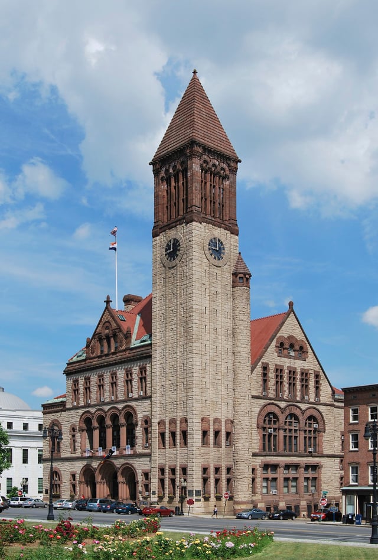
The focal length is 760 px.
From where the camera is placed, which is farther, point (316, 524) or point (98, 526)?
point (316, 524)

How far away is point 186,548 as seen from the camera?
29172mm

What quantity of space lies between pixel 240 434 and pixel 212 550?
157 feet

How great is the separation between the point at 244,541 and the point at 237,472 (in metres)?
44.6

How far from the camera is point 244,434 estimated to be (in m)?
77.4

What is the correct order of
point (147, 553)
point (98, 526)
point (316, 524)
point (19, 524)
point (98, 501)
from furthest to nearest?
point (98, 501), point (316, 524), point (98, 526), point (19, 524), point (147, 553)

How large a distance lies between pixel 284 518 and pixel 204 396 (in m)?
13.9

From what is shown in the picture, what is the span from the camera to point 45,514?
219 feet

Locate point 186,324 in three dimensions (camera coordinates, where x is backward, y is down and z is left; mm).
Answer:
(-77750, 4533, 270)

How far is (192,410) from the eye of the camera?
2958 inches

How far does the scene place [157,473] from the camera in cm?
7819

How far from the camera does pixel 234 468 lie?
77.1 meters

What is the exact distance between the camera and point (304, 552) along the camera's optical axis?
107 feet

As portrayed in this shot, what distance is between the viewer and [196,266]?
258ft

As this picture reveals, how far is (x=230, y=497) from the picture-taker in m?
76.4

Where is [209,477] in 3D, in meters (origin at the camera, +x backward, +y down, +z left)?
(-75.06, 19.39, -2.06)

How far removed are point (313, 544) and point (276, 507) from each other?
147 ft

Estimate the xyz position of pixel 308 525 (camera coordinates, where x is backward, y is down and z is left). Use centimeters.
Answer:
(-5969, 1915, -929)

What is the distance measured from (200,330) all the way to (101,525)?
1365 inches

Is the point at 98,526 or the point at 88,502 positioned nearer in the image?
the point at 98,526

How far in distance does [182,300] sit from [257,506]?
72.8ft

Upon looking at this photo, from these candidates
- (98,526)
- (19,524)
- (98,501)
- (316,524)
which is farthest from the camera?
(98,501)

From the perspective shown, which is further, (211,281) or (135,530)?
(211,281)
